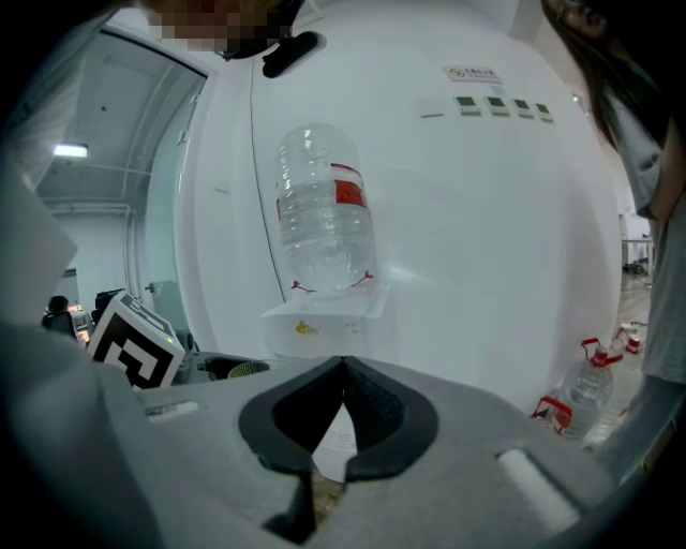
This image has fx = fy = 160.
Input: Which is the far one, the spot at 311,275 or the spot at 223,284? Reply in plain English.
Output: Of the two, the spot at 311,275 and the spot at 223,284, the farther is the spot at 223,284.
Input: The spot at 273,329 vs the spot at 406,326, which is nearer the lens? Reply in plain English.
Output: Of the spot at 273,329 and the spot at 406,326, the lower depth value goes to the spot at 273,329.
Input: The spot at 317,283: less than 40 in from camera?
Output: yes
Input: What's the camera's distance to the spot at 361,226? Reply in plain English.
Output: Seen from the camera, the spot at 361,226 lies at a depth of 15.3 in.
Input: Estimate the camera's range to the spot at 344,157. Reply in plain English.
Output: The scene depth at the spot at 344,157 is 14.3 in.
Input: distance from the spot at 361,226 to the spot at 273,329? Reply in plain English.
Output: The distance of the spot at 361,226 from the spot at 273,329 is about 13.1 in.
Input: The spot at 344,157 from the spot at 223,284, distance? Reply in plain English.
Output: As the crow flies, the spot at 344,157 to the spot at 223,284 is 30.8 in.
